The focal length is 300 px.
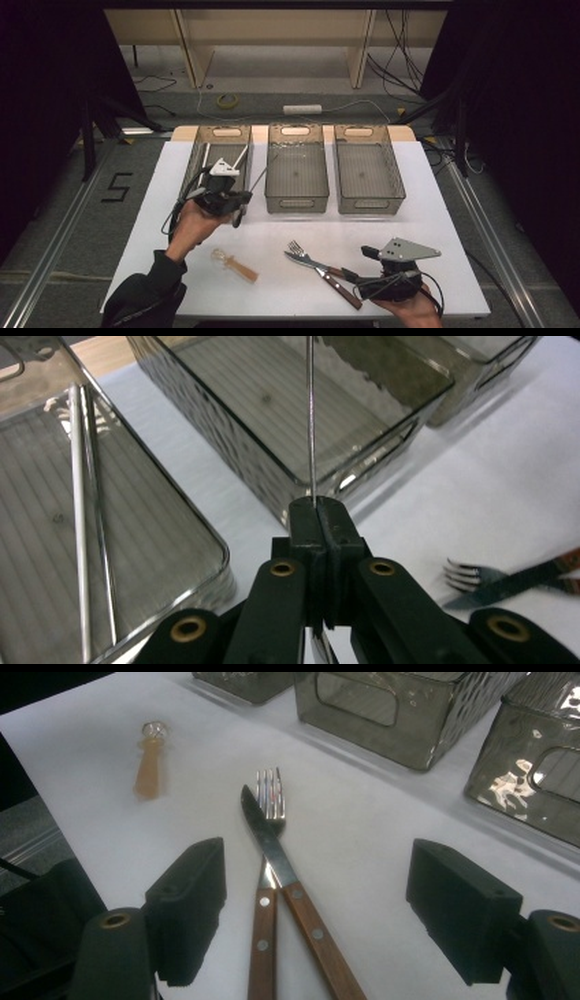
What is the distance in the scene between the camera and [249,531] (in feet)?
0.76

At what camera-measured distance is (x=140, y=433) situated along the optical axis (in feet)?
0.88

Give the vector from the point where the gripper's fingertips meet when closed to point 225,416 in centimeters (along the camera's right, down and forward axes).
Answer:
(-5.2, -6.3, 8.1)

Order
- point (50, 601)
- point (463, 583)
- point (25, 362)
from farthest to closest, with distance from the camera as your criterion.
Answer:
point (25, 362), point (463, 583), point (50, 601)

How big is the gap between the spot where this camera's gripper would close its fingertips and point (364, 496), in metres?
0.15

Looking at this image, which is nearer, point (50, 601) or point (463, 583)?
point (50, 601)

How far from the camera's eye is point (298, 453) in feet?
0.88

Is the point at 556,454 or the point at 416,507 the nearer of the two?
the point at 416,507

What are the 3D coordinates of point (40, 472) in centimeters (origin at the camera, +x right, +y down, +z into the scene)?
(-20.4, -2.3, 24.0)

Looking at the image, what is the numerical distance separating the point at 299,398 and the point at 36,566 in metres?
0.26

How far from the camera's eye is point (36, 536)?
0.21 meters

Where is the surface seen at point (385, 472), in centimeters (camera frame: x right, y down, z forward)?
(8.5, -2.6, 26.6)

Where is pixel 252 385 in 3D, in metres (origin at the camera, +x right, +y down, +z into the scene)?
(-0.039, -0.118, 0.304)

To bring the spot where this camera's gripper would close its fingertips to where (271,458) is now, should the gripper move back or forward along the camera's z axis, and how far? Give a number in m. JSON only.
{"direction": "forward", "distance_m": 0.059}

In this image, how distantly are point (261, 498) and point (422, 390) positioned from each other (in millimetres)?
157

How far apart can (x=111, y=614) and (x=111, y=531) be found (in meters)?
0.06

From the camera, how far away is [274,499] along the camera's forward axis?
0.694 feet

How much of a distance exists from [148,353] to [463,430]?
307mm

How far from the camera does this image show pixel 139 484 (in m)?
0.24

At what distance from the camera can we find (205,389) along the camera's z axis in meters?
0.20

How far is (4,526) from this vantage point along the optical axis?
0.713ft

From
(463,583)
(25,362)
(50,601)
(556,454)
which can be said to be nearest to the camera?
(50,601)

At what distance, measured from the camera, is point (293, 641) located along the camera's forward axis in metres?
0.05

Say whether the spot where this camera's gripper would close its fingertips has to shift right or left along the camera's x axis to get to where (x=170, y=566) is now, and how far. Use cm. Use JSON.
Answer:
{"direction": "left", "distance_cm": 9.5}

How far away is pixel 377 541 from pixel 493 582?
0.09 metres

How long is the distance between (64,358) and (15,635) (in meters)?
0.22

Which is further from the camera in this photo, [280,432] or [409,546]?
[280,432]
